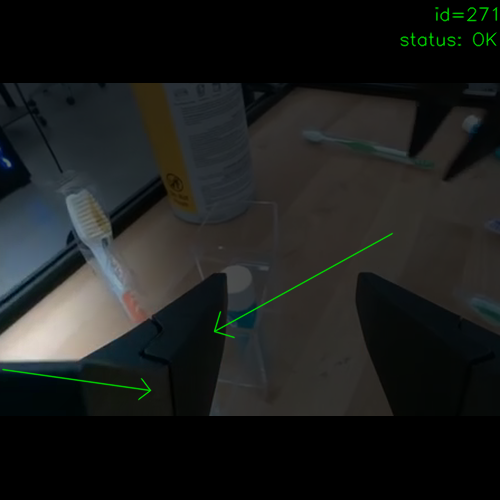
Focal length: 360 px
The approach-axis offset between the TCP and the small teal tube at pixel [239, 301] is 3.9 inches.
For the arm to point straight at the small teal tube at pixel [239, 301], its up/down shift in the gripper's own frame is 2.7 inches down.
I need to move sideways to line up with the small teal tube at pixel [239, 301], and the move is 0.8 inches left.
